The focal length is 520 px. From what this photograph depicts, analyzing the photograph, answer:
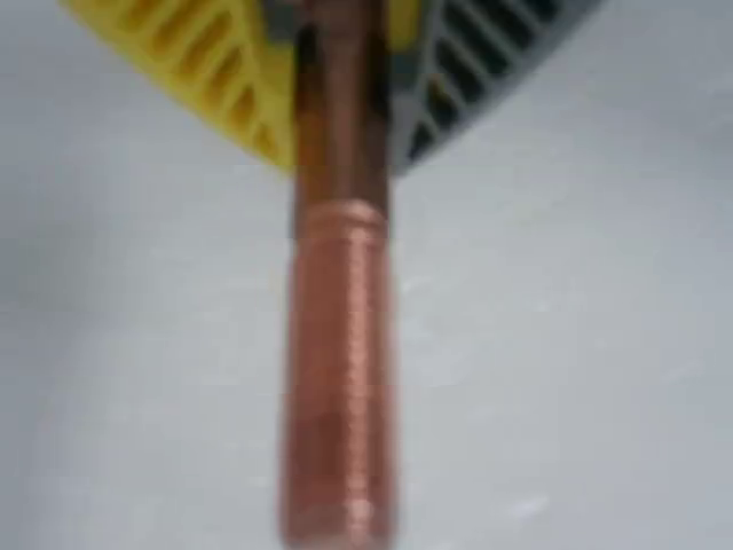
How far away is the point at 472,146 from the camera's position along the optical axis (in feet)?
0.57

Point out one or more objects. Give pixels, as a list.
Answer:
- copper-coloured threaded metal bolt [338,379]

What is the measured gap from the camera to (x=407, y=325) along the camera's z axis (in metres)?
0.21

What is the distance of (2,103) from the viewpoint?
6.68 inches
